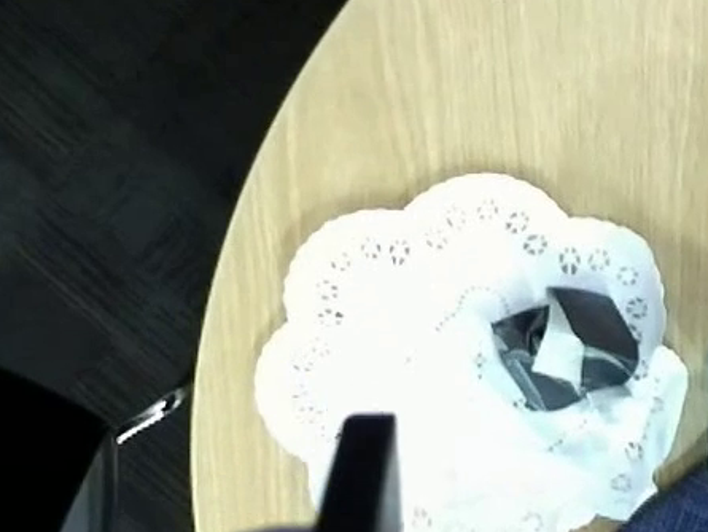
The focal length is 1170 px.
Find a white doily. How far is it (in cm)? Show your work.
Position in the image: (406, 279)
Edge pixels: (281, 442), (664, 314)
Span in the image = sqrt((664 - 281)^2 + (442 - 314)^2) = 404 px
Actual span ≈ 21.9 cm
Distance = focal length * actual span / span in the image = 1170 * 21.9 / 404 = 63.4 cm
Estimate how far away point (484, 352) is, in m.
0.61
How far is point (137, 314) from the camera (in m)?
1.40
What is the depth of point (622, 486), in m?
0.62
